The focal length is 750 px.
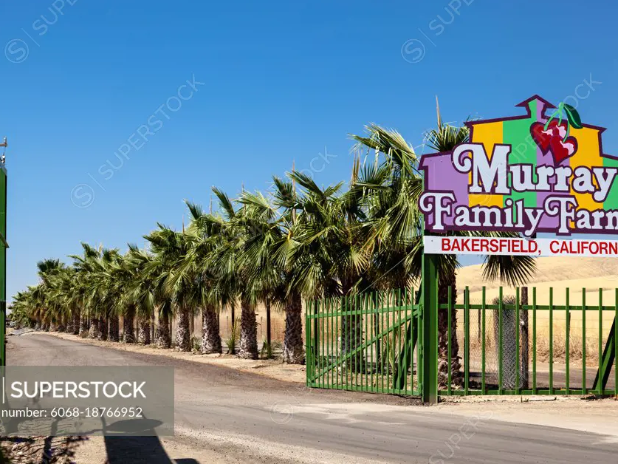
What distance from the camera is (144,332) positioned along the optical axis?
5188cm

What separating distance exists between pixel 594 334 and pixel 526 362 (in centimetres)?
2302

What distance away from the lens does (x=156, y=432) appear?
35.1 feet

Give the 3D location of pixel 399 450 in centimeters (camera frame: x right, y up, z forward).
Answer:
(114, -274, 942)

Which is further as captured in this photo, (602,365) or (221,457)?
(602,365)

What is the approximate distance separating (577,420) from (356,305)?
5605 millimetres

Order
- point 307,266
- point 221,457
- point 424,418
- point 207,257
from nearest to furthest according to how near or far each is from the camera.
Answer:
point 221,457, point 424,418, point 307,266, point 207,257

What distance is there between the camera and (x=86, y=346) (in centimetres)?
4918

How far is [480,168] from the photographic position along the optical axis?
15227mm

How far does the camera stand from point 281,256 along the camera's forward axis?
76.4 ft

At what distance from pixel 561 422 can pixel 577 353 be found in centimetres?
1622

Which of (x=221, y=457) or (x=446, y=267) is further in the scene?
(x=446, y=267)

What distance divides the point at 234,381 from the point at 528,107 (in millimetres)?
10789

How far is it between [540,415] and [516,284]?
396cm

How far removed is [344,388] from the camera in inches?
676

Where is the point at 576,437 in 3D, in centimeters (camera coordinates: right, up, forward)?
(377, -289, 1048)

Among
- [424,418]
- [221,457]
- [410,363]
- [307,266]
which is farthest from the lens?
[307,266]

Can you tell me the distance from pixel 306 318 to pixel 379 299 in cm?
284

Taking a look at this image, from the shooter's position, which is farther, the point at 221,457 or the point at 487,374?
the point at 487,374

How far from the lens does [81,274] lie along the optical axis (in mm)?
71188

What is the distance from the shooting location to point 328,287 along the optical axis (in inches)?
870

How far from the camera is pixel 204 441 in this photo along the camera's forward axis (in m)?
10.1

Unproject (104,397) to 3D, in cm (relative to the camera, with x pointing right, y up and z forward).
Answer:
(-419, -340, 1561)
